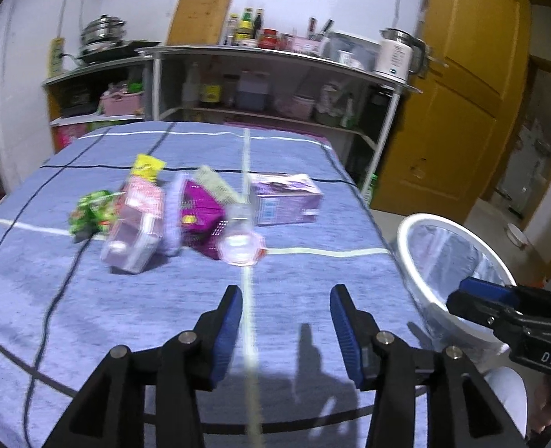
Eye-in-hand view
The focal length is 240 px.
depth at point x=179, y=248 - 20.5 centimeters
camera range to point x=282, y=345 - 15.4 centimeters
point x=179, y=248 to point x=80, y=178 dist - 24.2 centimeters
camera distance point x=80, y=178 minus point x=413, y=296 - 6.2 centimeters
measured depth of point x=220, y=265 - 20.7 centimeters
